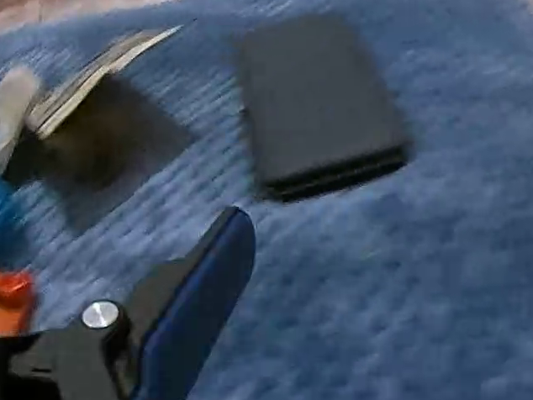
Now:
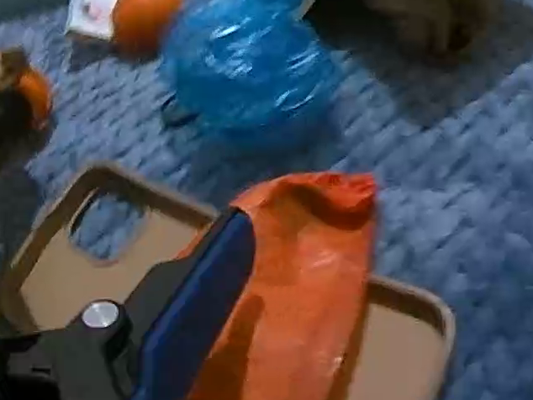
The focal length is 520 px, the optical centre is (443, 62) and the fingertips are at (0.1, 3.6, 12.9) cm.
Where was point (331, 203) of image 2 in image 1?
out of view
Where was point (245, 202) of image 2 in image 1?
out of view
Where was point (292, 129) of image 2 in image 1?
out of view
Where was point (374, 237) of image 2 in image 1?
[31, 316]
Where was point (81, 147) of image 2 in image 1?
out of view
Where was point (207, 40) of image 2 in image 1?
out of view
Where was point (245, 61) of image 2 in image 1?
out of view
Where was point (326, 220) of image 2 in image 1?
[2, 306]
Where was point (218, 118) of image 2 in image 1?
out of view
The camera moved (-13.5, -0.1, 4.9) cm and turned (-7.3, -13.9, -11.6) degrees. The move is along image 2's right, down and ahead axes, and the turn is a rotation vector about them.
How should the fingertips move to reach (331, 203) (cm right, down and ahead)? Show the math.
Same point in image 1: out of view, so can't triangulate
Depth ≈ 15.4 cm
Right of the camera ≈ -3.5 cm
Down from the camera ≈ 4.4 cm
Offset = (right, down, depth) − fingertips = (-3.5, 4.4, 15.4) − (0.1, 3.6, 12.9) = (-3.6, 0.8, 2.5) cm
Is that point where the fingertips would close? no
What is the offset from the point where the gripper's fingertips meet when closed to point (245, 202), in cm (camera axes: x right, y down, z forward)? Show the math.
Same point in image 1: out of view, so can't triangulate
Depth ≈ 14.1 cm
Right of the camera ≈ -5.8 cm
Down from the camera ≈ 4.1 cm
Offset = (right, down, depth) − fingertips = (-5.8, 4.1, 14.1) − (0.1, 3.6, 12.9) = (-5.9, 0.5, 1.2) cm
Is that point where the fingertips would close? no
